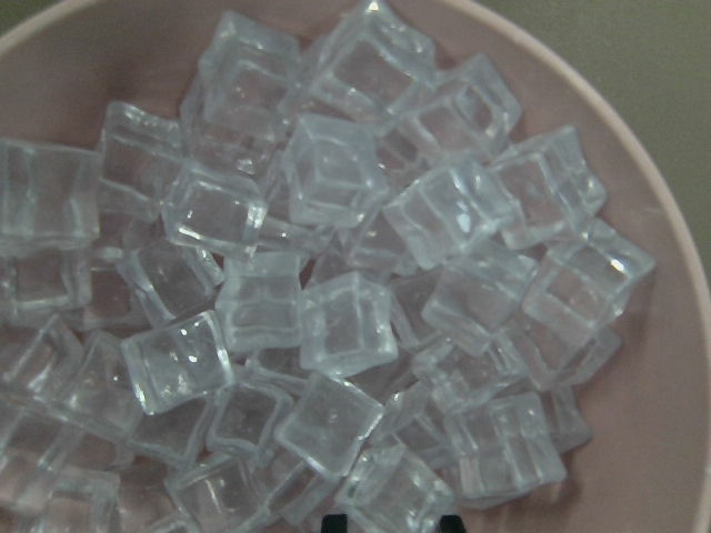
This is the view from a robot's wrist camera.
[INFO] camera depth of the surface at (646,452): 5.4 inches
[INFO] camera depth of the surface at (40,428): 5.6 inches
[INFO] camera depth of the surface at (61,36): 4.8 inches
